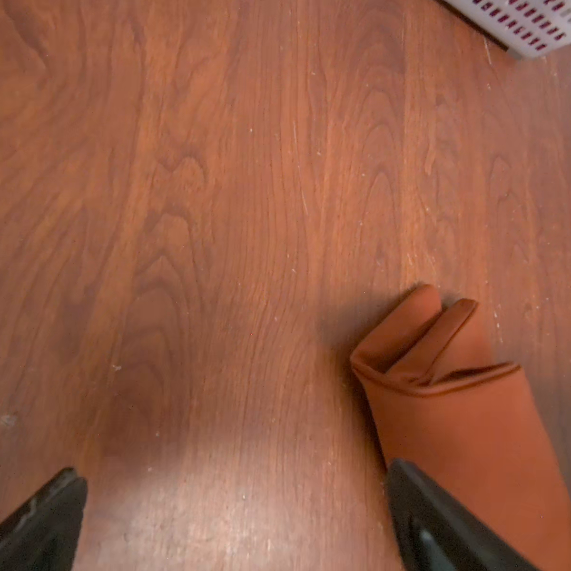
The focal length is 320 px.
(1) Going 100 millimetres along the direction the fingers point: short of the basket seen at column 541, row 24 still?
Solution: Yes.
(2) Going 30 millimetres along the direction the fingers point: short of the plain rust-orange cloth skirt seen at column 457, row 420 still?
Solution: Yes.
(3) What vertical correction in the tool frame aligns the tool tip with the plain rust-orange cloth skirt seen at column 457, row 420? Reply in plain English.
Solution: The up/down move of the end effector in its own frame that lines it up with the plain rust-orange cloth skirt seen at column 457, row 420 is 35 millimetres down.
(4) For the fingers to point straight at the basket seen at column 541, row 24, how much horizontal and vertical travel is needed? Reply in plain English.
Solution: The move is 259 millimetres right and 157 millimetres up.
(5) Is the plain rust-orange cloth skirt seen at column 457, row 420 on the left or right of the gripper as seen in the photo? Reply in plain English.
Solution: Hmm, right.
